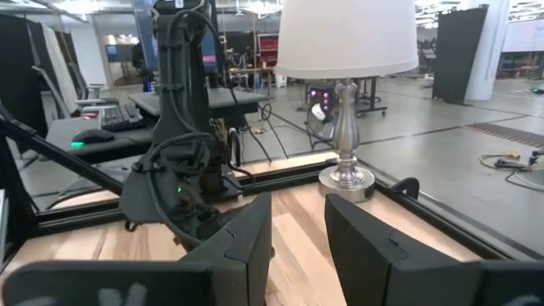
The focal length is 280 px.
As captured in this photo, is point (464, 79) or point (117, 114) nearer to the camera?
point (117, 114)

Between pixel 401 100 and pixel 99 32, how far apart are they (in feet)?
17.171

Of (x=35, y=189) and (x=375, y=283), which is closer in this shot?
(x=375, y=283)

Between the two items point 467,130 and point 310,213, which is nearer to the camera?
point 310,213

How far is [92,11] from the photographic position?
13.053ft

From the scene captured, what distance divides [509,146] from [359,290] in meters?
4.058

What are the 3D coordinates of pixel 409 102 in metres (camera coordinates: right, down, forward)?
(2.597, -0.955, 5.285)

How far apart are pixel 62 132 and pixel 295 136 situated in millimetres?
3014

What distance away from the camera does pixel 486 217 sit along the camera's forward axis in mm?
1973

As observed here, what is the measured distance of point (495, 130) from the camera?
11.842 ft

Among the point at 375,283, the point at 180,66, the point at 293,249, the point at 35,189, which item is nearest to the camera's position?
the point at 375,283

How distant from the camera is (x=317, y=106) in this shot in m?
3.769

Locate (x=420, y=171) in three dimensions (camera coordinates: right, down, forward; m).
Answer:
(1.427, 0.179, 2.681)

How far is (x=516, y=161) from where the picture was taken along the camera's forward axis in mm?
2733

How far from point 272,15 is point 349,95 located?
493.1cm

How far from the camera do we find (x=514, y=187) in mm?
2329

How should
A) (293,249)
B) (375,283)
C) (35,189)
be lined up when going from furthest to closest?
(35,189) → (293,249) → (375,283)

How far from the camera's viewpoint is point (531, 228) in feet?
6.004

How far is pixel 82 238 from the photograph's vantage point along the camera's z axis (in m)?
0.519

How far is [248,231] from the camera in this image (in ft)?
0.237

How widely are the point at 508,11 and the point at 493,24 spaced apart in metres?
0.290

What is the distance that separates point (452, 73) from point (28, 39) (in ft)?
19.662

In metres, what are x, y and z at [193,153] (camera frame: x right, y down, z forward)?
(-0.100, 0.001, 0.358)
